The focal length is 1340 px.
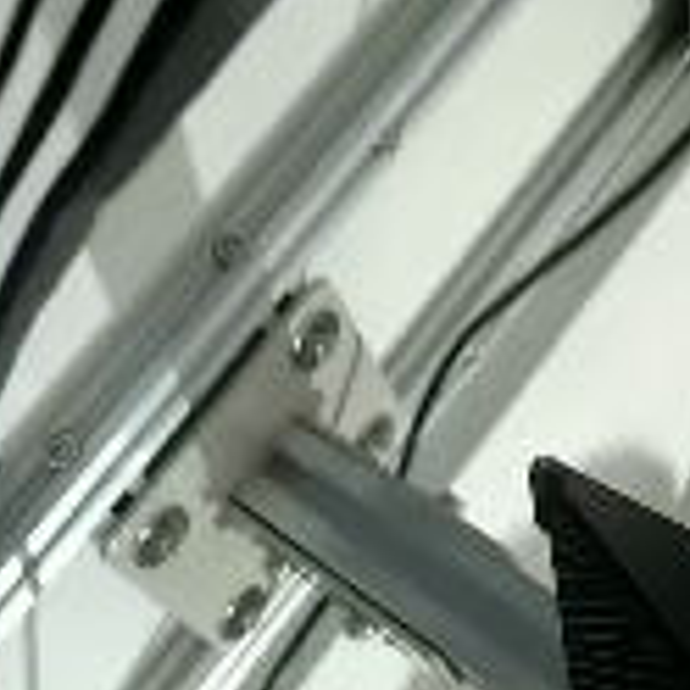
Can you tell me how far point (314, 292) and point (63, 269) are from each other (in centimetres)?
9.3

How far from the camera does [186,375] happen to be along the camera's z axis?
358 mm

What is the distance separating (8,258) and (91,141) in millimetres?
32

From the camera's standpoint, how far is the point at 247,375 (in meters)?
0.373

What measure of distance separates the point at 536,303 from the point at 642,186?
7.3 cm

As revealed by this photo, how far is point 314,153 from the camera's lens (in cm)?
37.6

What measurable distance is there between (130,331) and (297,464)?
70mm

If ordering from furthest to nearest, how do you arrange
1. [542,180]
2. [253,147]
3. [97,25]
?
[542,180] > [253,147] > [97,25]

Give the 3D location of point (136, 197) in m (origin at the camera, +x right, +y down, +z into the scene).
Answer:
(-0.052, -0.037, 0.331)

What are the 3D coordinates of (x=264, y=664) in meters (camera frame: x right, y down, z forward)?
(-0.031, 0.123, 0.520)

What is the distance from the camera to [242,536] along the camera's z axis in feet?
1.327

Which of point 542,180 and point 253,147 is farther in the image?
point 542,180

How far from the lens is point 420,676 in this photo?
26.41 inches

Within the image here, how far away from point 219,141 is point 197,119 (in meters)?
0.013

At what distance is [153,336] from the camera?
13.88 inches

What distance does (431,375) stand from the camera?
50.4 centimetres

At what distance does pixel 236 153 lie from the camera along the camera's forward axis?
14.02 inches

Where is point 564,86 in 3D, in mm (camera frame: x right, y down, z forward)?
(80, -94, 491)

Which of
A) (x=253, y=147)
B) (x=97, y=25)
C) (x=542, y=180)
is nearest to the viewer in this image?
(x=97, y=25)

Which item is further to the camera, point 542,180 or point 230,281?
point 542,180

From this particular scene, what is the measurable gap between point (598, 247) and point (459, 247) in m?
0.118

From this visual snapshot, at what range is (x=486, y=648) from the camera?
35.2cm

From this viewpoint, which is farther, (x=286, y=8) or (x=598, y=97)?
(x=598, y=97)
